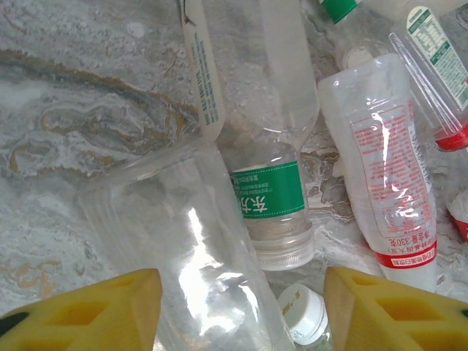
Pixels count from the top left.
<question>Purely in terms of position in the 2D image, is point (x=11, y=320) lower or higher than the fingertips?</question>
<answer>lower</answer>
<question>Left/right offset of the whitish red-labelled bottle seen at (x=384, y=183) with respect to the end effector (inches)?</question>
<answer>3.6 in right</answer>
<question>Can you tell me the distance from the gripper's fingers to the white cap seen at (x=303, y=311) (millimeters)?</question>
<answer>about 86 mm</answer>
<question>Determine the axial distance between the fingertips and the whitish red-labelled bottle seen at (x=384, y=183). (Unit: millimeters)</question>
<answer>about 96 mm</answer>
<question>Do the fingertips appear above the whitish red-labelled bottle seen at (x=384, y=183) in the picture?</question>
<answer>no</answer>
